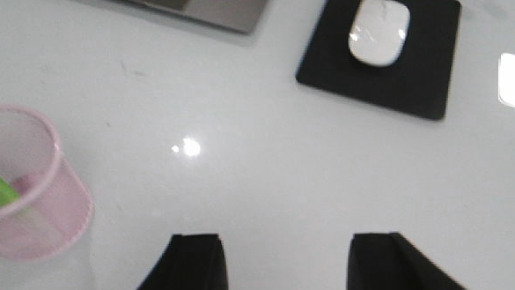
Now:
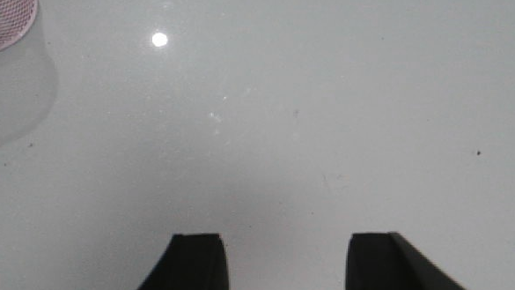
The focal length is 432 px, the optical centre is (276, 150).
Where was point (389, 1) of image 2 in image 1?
[439, 238]
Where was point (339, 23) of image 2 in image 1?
hidden
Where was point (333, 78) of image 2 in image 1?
out of view
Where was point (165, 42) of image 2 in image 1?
hidden
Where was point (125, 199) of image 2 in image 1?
out of view
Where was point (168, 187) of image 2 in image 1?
out of view
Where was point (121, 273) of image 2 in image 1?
out of view
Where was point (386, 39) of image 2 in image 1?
hidden
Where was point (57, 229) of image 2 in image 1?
out of view
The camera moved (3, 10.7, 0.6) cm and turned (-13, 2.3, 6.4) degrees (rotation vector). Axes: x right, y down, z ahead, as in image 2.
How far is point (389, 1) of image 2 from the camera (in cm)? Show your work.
Match in image 1: (439, 238)
Lens distortion: small
Corrected for the turn = (439, 238) rotated by (13, -2.3, -6.4) degrees = (420, 121)
Parallax in y = 121 - 1 = 120 px
Pixels from centre = 121 - 150 = -29 px
Depth = (focal length × move down - pixels from centre × move ahead) / parallax = (432 × 10.7 - (-29) × 0.6) / 120 = (4622.4 - (-17.4)) / 120 = 4639.8 / 120 = 38.7 cm
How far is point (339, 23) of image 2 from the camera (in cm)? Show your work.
Match in image 1: hidden, so can't triangulate
Depth by eye ≈ 38.1 cm
